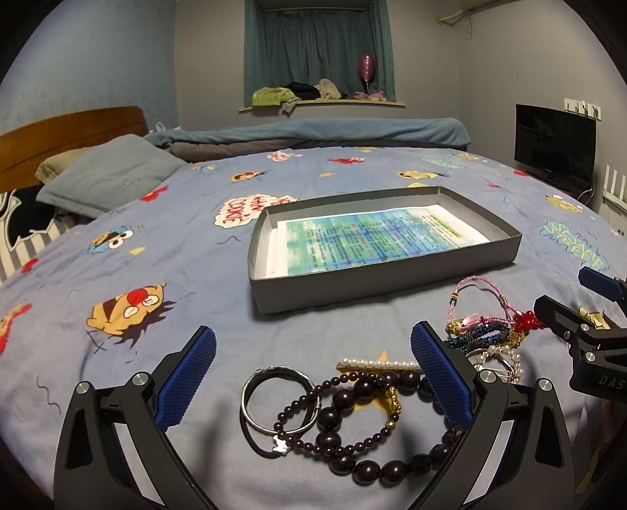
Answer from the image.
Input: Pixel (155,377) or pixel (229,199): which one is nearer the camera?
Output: pixel (155,377)
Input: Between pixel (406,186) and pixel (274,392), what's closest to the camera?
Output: pixel (274,392)
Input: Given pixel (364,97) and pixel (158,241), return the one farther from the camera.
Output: pixel (364,97)
